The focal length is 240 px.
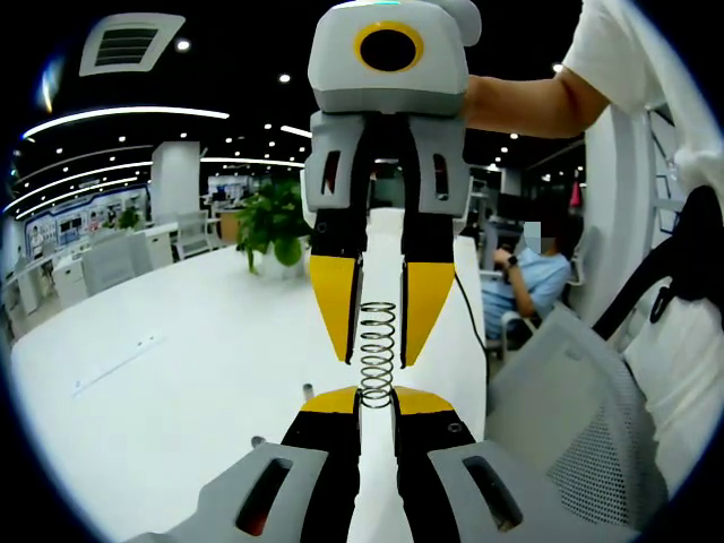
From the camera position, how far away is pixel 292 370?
0.34 meters

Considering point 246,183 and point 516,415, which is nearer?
point 516,415

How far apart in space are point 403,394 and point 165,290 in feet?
2.67

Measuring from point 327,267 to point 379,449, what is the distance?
23.0 centimetres

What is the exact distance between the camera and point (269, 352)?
0.37m

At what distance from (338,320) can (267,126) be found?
18.594ft

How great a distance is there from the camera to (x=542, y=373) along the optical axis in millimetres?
219

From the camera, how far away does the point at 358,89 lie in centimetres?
8.8

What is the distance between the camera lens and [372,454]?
0.21 metres

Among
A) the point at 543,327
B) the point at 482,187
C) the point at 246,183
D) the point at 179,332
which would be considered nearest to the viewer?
the point at 543,327

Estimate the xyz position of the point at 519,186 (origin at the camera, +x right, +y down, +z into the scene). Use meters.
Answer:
(3.462, -2.107, 4.524)

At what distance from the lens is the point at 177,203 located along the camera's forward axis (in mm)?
3720

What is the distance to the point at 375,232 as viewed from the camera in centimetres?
153.8

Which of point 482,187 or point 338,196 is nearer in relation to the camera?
point 338,196

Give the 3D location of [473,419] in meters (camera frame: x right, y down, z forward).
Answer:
(0.133, 0.185, 0.251)

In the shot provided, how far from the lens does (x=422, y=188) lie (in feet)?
0.34
